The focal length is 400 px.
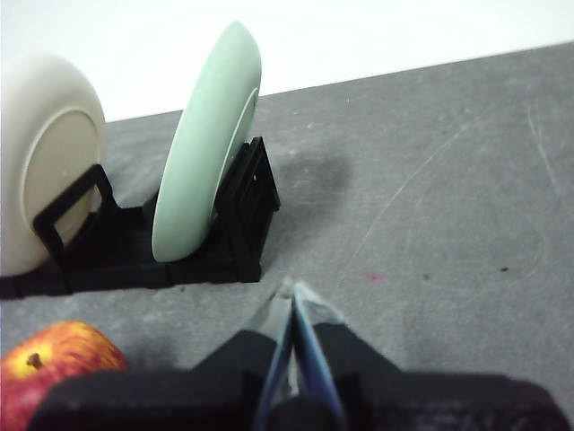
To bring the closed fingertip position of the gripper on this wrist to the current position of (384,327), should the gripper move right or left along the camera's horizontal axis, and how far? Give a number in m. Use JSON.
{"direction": "right", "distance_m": 0.059}

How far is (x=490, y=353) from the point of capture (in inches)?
9.24

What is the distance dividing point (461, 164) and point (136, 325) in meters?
0.34

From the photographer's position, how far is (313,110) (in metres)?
0.64

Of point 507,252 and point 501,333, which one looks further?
point 507,252

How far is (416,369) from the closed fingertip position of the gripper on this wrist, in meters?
0.14

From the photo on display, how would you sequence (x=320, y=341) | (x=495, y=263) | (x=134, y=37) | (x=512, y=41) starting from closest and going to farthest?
1. (x=320, y=341)
2. (x=495, y=263)
3. (x=512, y=41)
4. (x=134, y=37)

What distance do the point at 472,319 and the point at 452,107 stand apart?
35.9cm

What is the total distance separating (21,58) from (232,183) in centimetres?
18.6

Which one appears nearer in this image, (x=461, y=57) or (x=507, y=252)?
(x=507, y=252)

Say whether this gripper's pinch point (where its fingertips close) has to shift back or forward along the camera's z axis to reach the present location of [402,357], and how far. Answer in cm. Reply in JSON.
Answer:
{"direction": "forward", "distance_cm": 11.1}

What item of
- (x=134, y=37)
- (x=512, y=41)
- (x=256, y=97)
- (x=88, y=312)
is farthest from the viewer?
(x=134, y=37)

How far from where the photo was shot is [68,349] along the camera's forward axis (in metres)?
0.22

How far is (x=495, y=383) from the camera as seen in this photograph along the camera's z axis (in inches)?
2.24

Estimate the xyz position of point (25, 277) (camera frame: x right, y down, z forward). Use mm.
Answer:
(-242, 57, 366)

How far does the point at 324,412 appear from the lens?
8.0cm

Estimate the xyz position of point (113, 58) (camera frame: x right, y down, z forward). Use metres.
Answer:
(-0.342, -0.294, 0.770)

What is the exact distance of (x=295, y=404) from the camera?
0.08 metres

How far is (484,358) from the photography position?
23.3cm

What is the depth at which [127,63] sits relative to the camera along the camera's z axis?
2.531 ft

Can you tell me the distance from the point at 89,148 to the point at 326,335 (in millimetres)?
377

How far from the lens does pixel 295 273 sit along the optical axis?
32.9 centimetres

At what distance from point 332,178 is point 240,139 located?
0.16 meters

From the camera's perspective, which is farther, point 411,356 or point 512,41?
point 512,41

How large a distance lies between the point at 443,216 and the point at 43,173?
33.5 cm

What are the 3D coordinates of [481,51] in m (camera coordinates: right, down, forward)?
(0.316, -0.275, 0.688)

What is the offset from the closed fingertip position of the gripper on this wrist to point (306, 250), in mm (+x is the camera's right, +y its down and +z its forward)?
(11, 6, 216)
